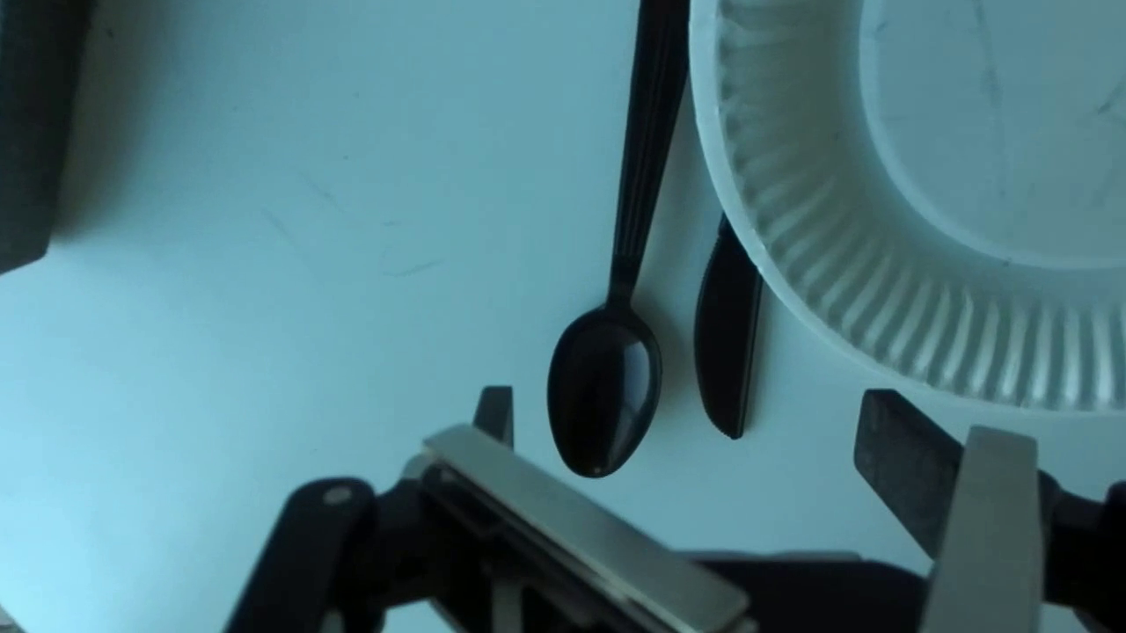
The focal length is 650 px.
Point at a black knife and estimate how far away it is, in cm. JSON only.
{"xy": [727, 343], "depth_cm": 20.5}
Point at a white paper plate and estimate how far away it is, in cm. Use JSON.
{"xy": [791, 211], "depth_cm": 17.4}
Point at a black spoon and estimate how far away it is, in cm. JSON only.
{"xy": [604, 391], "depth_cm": 20.7}
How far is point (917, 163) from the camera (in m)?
0.18
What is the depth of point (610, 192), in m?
0.19
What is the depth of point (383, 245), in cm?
20.4
